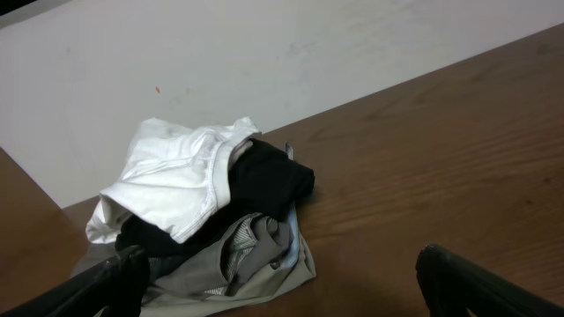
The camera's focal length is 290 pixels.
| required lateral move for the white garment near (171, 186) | Left. |
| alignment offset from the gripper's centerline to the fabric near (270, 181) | Left: 1 inch, down: 3 inches. |
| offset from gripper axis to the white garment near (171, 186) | Left: 4 inches, down: 3 inches. |
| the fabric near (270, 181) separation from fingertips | 8 inches. |
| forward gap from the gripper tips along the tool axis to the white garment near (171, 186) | 7 inches. |
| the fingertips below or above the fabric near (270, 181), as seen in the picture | Below. |
